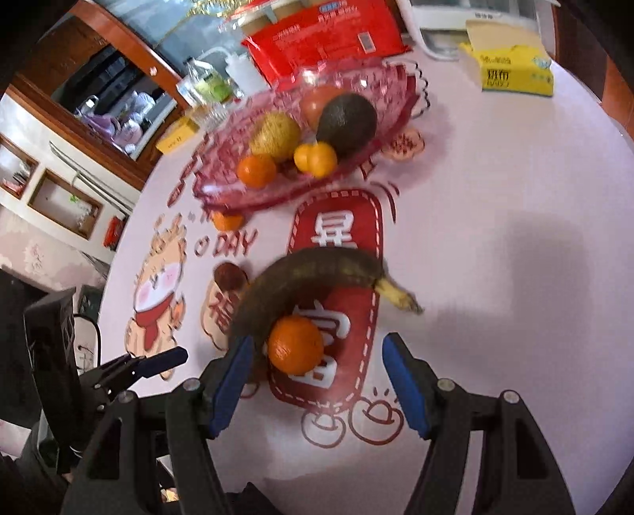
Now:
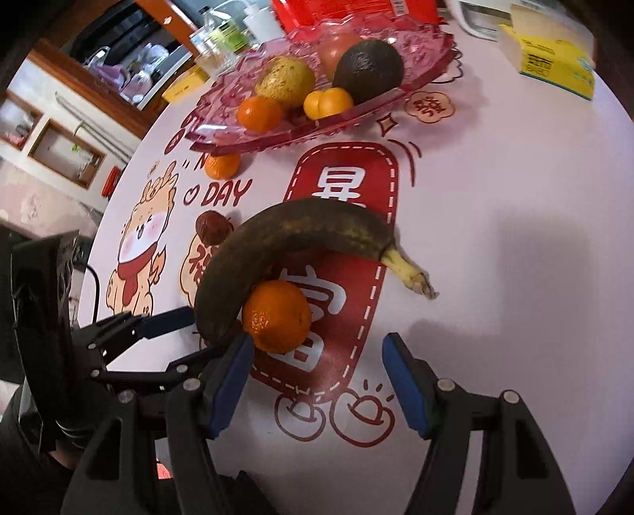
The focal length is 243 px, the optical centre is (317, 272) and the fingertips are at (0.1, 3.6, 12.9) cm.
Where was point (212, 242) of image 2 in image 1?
[228, 289]
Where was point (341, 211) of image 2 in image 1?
[338, 254]
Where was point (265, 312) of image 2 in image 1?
[284, 342]
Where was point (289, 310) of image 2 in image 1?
[304, 339]
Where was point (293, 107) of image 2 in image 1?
[284, 159]
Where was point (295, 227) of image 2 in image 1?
[303, 273]
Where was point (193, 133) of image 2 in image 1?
[201, 193]
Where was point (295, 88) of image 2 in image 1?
[284, 144]
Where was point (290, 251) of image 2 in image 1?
[301, 292]
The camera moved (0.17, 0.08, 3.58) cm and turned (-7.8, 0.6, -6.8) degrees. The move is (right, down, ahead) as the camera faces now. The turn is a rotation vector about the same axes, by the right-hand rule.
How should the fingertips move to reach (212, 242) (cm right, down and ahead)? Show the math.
Same point in image 1: (228, 289)
Lens distortion: too large to triangulate
Estimated depth ≈ 20.4 cm
Right of the camera ≈ -9.6 cm
Down from the camera ≈ -2.7 cm
From the fingertips = (right, down, depth) − fingertips = (-9.6, -2.7, 20.4) − (0.1, 3.6, 12.9) = (-9.7, -6.3, 7.5) cm
Would the fingertips close on that exact spot? no
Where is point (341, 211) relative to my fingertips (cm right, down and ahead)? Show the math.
Same point in image 1: (338, 254)
Lens distortion: too large to triangulate
Estimated depth ≈ 14.0 cm
Right of the camera = (x − centre x) × depth ÷ focal length = (341 − 317) × 14.0 ÷ 243 = 1.4 cm
Down from the camera = (y − centre y) × depth ÷ focal length = (211 − 272) × 14.0 ÷ 243 = -3.5 cm
From the fingertips = (right, down, depth) − fingertips = (1.4, -3.5, 14.0) − (0.1, 3.6, 12.9) = (1.3, -7.1, 1.1) cm
Would the fingertips close on that exact spot? no
